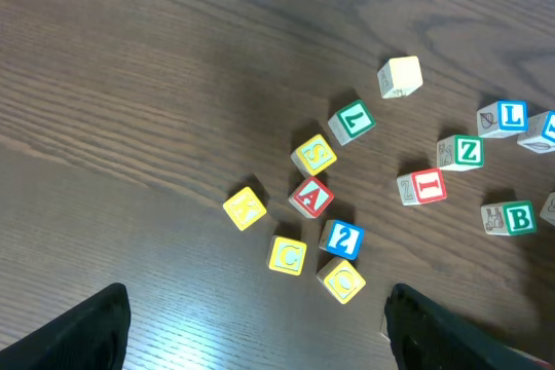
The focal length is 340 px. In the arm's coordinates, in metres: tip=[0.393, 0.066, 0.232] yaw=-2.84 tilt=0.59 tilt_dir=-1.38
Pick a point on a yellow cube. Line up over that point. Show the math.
Yellow cube: pixel (245, 209)
Where the gripper would land: (236, 251)
Gap right in the picture ≈ 0.006 m
Gap up in the picture ≈ 0.040 m
Picture right, in the arm's axes = (cos(yaw), sin(yaw)) = (cos(-2.84), sin(-2.84)) = (-0.955, -0.297)
Picture up, in the arm's axes = (-sin(yaw), cos(yaw)) = (0.297, -0.955)
Move = gap right * picture right + gap up * picture up = 0.006 * (-0.955, -0.297) + 0.040 * (0.297, -0.955) = (0.006, -0.040) m
Goal = tip + move = (0.393, 0.066) + (0.006, -0.040) = (0.399, 0.026) m
Distance to move = sqrt(0.006^2 + (-0.040)^2) = 0.040 m
Lined up before moving (within 0.02 m)? 0.040 >= 0.02, so no
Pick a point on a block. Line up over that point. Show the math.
Block: pixel (400, 73)
Where the gripper would land: (236, 251)
Gap right in the picture ≈ 0.157 m
Gap up in the picture ≈ 0.174 m
Picture right, in the arm's axes = (cos(yaw), sin(yaw)) = (cos(-2.84), sin(-2.84)) = (-0.955, -0.297)
Picture up, in the arm's axes = (-sin(yaw), cos(yaw)) = (0.297, -0.955)
Move = gap right * picture right + gap up * picture up = 0.157 * (-0.955, -0.297) + 0.174 * (0.297, -0.955) = (-0.098, -0.213) m
Goal = tip + move = (0.393, 0.066) + (-0.098, -0.213) = (0.295, -0.147) m
Distance to move = sqrt((-0.098)^2 + (-0.213)^2) = 0.234 m
Lined up before moving (within 0.02 m)? 0.234 >= 0.02, so no
